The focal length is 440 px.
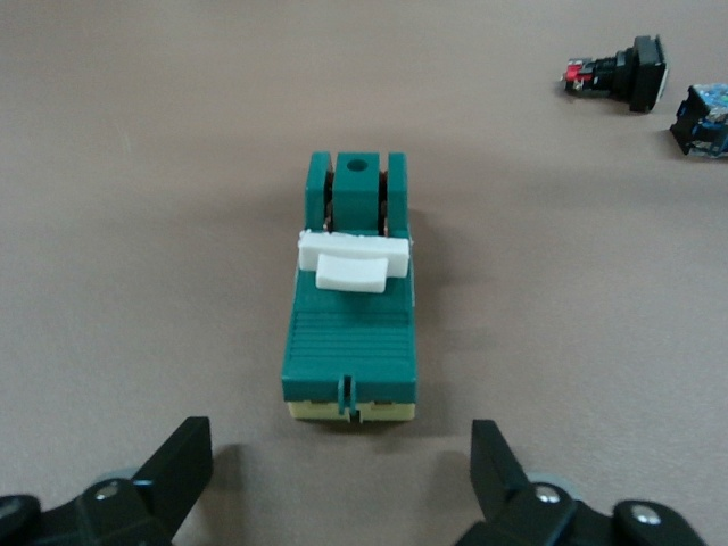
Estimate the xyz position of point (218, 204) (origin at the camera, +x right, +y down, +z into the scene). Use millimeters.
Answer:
(-83, -41, 246)

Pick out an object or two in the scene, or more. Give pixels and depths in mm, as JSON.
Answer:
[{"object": "switch", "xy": [350, 319], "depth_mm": 154}]

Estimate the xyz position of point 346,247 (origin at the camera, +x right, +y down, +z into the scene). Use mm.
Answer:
(-7, -10, 152)

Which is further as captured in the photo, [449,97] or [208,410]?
[449,97]

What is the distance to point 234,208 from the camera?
0.797 feet

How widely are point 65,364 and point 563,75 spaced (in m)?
0.364

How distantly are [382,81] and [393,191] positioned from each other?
0.211 m

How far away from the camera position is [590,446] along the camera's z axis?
15.2 cm

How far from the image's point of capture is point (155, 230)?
0.761 feet

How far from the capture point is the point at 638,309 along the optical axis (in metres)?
0.192

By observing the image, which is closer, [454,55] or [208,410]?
[208,410]

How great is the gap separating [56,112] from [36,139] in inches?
1.51

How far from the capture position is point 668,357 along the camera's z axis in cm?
17.5

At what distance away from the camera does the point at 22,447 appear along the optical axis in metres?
0.155

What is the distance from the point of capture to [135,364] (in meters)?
0.177

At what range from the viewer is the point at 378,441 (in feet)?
0.507

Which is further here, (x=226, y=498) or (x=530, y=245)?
(x=530, y=245)

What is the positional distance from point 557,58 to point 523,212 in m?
0.216
